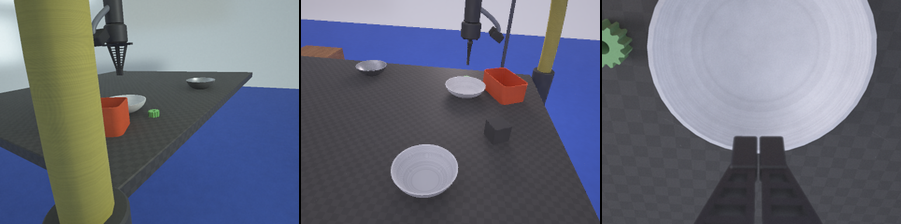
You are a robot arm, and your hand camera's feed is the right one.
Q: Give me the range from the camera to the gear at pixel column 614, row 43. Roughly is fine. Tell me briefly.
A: 7 in.
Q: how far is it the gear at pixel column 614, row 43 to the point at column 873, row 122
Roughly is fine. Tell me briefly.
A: Best guess: 8 in.
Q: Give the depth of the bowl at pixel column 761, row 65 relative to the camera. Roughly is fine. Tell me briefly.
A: It's 8 in away.
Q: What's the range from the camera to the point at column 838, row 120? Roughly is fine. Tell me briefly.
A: Depth: 8 in.
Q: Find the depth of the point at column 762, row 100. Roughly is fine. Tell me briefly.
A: Maybe 9 in.
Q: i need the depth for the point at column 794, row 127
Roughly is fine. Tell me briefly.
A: Somewhere near 9 in.
